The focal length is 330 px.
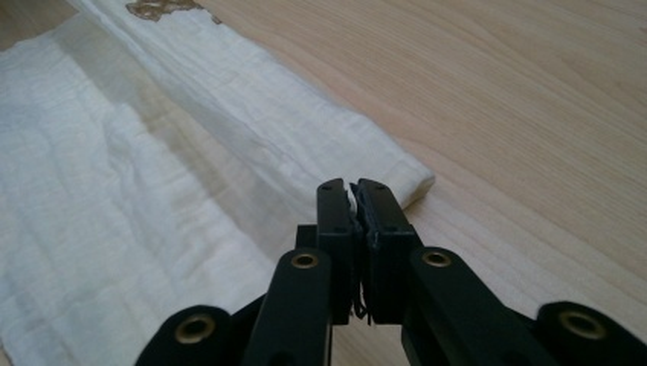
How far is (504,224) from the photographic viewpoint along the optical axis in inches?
5.91

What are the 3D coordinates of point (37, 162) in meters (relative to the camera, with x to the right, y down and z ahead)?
(-0.161, -0.011, 0.185)

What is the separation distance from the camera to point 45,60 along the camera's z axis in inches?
9.14

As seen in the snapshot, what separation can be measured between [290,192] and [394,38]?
133 millimetres

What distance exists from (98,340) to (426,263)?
0.14m

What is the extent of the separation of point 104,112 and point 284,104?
0.11 meters

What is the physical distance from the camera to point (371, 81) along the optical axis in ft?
0.66

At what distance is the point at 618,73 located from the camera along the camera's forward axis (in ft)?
0.63

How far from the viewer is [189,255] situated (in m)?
0.15

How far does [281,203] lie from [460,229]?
84 millimetres

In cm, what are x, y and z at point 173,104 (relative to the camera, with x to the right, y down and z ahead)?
(-9.1, -4.8, 20.1)

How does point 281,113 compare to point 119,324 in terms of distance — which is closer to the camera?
point 119,324

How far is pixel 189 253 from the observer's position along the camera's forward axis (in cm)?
15.2

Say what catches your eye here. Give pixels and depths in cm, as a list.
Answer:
- folded strip (252,115): 18.3 cm

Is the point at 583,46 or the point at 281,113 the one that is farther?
the point at 583,46

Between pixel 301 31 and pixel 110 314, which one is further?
pixel 301 31

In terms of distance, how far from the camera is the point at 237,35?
218 mm

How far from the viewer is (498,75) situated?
0.649 feet
